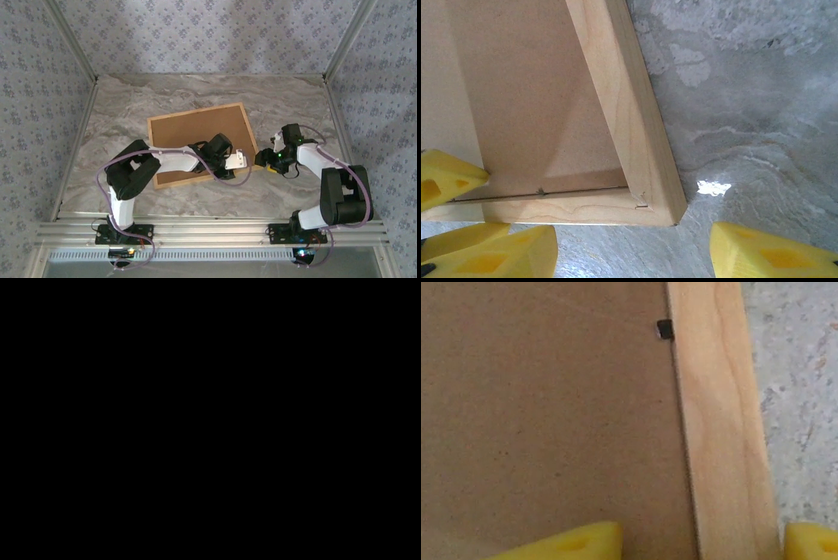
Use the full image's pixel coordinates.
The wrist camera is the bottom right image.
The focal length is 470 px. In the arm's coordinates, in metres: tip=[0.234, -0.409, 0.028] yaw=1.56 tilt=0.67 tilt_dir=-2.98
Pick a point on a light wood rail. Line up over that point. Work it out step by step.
Light wood rail: at (708, 385)
Spot straight below the gripper: (702, 549)
Gap right in the image ~ 0.002 m
Gap up in the image ~ 0.031 m
Image right, in the arm's axes = (cos(yaw), sin(yaw)) = (cos(1.56), sin(1.56)) = (0.011, 1.000)
Image up, in the arm's axes = (-sin(yaw), cos(yaw)) = (-1.000, 0.011)
Move = gap right * image right + gap up * image up = 0.002 * (0.011, 1.000) + 0.031 * (-1.000, 0.011) = (-0.031, 0.002) m
Goal = tip + move = (0.234, -0.409) + (-0.031, 0.002) = (0.203, -0.407) m
Distance to move = sqrt((-0.031)**2 + 0.002**2) = 0.031 m
Lined up to begin with (within 0.02 m)? 0.031 >= 0.02, so no
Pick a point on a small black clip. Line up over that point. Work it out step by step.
Small black clip: at (664, 330)
Spot straight below the gripper: (702, 549)
Gap right in the image ~ -0.008 m
Gap up in the image ~ 0.045 m
Image right, in the arm's axes = (cos(yaw), sin(yaw)) = (cos(1.56), sin(1.56)) = (0.011, 1.000)
Image up, in the arm's axes = (-sin(yaw), cos(yaw)) = (-1.000, 0.011)
Move = gap right * image right + gap up * image up = -0.008 * (0.011, 1.000) + 0.045 * (-1.000, 0.011) = (-0.045, -0.008) m
Goal = tip + move = (0.234, -0.409) + (-0.045, -0.008) = (0.189, -0.417) m
Distance to move = sqrt((-0.045)**2 + (-0.008)**2) = 0.046 m
Lined up to begin with (within 0.02 m)? 0.046 >= 0.02, so no
